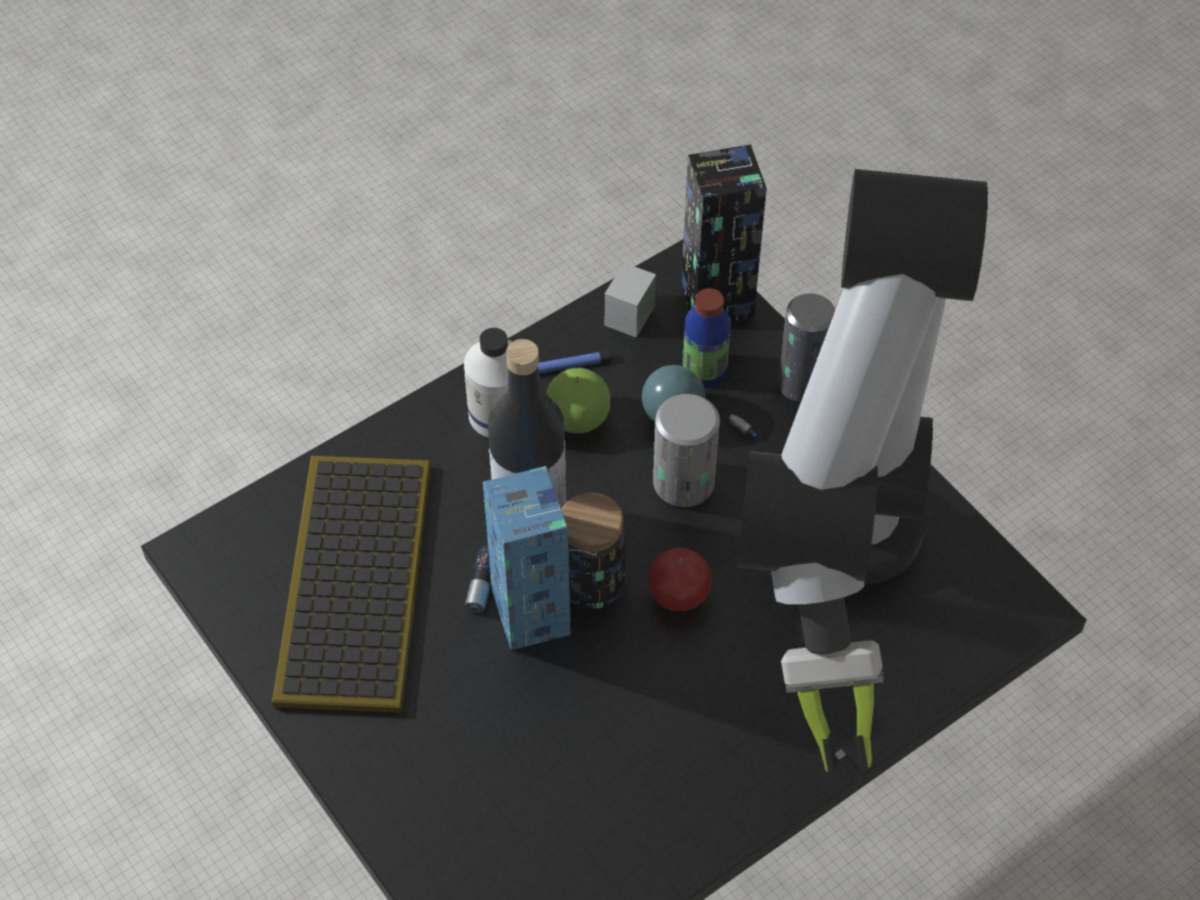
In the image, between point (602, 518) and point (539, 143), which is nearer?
point (602, 518)

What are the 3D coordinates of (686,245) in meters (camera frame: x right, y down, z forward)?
(0.097, -0.230, 2.289)

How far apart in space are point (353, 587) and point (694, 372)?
1.482 ft

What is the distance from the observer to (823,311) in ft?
7.12

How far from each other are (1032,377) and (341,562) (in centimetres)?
157.1

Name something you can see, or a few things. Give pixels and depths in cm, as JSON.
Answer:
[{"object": "box", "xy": [528, 557], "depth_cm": 195.2}, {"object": "bottle", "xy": [707, 338], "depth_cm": 220.6}]

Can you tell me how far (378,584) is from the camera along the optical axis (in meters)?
2.11

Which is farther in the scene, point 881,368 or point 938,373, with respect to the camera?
point 938,373

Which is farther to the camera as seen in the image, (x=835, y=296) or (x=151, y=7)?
(x=151, y=7)

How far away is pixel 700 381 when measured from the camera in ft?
7.28

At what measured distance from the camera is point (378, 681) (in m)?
2.05

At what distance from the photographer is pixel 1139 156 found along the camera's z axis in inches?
142.35

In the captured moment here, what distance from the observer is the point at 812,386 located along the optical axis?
1.79 metres

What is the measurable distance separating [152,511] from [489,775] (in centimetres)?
133.7

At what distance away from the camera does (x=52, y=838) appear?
2.87m

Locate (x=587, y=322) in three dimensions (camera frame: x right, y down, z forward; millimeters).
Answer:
(-14, -146, 2332)

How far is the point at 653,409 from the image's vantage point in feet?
7.24

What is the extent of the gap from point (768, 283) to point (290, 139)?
0.90m
